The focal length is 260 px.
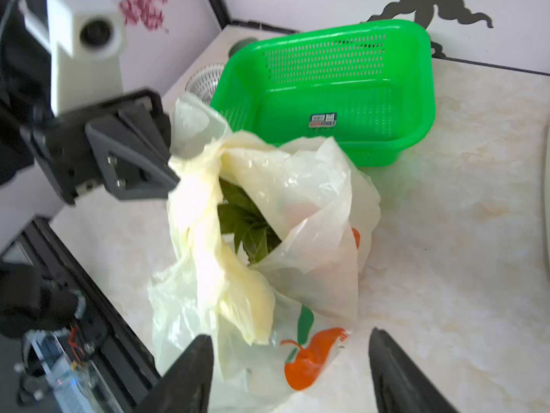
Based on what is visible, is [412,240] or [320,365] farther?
[412,240]

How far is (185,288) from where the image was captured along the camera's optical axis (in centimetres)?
16.0

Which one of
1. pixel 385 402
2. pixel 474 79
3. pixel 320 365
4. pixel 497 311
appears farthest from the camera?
pixel 474 79

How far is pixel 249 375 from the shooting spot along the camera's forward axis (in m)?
0.163

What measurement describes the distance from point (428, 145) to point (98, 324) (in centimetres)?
63.9

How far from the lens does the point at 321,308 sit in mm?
184

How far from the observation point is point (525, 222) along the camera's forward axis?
1.097ft

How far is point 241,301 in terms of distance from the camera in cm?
13.4

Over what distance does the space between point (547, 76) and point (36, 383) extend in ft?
3.272

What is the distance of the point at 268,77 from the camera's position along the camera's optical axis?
1.869 ft

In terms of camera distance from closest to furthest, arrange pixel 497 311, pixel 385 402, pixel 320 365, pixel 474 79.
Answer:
pixel 385 402, pixel 320 365, pixel 497 311, pixel 474 79

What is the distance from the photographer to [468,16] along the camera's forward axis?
0.447 m

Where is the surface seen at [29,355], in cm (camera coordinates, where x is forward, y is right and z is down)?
(50.2, -44.1, 25.1)

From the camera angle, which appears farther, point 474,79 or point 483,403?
point 474,79

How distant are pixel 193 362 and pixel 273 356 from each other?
107 mm

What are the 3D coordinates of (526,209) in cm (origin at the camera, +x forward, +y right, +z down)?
(34.1, 35.2, 0.4)

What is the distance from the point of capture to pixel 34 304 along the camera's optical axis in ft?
1.330

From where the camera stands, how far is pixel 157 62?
73.5 centimetres

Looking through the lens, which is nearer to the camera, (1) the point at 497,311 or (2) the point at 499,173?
(1) the point at 497,311

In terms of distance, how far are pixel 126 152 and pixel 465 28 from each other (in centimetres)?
60.8

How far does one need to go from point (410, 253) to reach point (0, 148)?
1.505ft

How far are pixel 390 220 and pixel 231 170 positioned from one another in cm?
30.3

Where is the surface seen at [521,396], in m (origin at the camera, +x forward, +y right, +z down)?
(0.271, 0.269, 0.193)
